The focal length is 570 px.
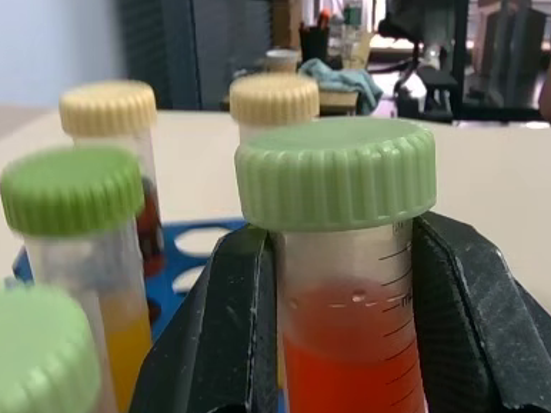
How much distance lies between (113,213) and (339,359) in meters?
0.075

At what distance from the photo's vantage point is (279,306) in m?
0.097

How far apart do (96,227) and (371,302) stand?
0.080 metres

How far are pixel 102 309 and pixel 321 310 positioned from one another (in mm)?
86

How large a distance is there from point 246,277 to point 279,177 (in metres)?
0.015

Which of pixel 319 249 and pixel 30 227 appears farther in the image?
pixel 30 227

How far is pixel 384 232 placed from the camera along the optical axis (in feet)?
0.282

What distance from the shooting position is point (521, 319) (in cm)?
6.5

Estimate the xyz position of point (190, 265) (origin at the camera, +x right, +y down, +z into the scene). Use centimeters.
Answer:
(-3.5, 2.4, 23.6)

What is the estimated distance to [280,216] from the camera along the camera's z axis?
0.083 m

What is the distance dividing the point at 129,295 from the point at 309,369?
7.9cm

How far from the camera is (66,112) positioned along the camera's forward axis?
0.201 meters

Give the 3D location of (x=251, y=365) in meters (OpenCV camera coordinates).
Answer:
(-0.003, 0.017, 0.063)

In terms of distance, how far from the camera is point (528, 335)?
63mm

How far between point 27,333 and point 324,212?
50 mm

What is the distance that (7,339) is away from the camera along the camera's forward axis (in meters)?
0.087

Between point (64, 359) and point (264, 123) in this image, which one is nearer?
point (64, 359)

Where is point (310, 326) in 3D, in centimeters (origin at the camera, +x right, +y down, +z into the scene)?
(0.6, 2.0, 9.4)

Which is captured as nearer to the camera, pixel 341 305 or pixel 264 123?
pixel 341 305

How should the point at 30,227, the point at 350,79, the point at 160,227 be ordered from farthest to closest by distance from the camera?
the point at 350,79 → the point at 160,227 → the point at 30,227

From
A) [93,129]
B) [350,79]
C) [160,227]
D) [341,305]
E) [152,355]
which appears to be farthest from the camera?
[350,79]

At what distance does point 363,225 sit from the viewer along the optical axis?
0.080 m

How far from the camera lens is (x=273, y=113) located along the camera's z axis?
0.205 meters
